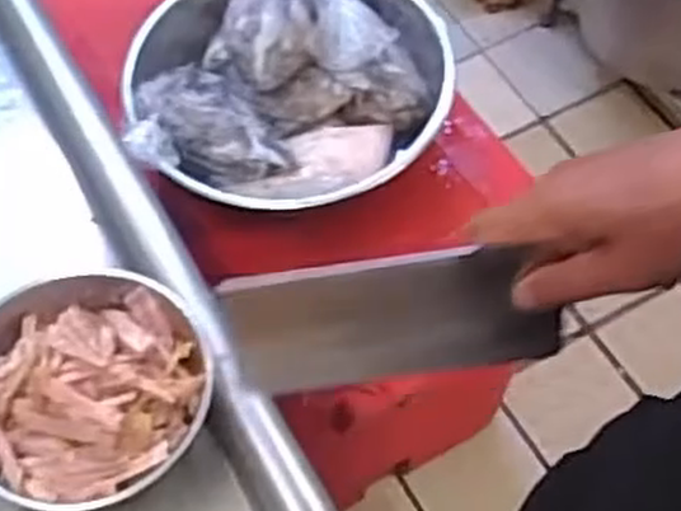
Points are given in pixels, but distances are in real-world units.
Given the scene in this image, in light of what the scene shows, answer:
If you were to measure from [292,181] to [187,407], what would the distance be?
15.87 inches

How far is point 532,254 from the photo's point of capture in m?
0.541

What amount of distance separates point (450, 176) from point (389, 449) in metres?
0.531

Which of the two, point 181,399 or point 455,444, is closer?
point 181,399

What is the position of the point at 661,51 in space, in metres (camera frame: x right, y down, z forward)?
(0.574, -0.365, 1.786)

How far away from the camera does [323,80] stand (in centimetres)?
108.1

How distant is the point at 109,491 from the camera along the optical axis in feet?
2.003

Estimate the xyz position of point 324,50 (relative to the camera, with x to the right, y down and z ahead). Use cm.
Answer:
(-1.8, -22.4, 107.5)

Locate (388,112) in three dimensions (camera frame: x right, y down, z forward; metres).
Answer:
(0.053, -0.160, 1.104)

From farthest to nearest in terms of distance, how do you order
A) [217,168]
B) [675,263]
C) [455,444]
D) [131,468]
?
1. [455,444]
2. [217,168]
3. [131,468]
4. [675,263]

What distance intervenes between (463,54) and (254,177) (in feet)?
3.752

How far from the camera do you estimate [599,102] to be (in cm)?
196.9

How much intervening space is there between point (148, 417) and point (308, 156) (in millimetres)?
453

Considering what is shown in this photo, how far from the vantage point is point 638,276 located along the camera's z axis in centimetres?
50.3

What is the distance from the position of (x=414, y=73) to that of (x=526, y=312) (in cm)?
60.5

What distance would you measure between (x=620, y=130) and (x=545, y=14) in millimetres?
329

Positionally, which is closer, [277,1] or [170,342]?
[170,342]

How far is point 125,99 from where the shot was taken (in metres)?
1.138

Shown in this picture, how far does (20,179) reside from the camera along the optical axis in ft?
2.695

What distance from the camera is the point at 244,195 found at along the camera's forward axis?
1.030 m

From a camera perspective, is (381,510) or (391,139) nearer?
(391,139)

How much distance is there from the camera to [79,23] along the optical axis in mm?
1222

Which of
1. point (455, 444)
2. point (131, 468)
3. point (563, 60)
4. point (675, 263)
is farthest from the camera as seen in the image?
point (563, 60)
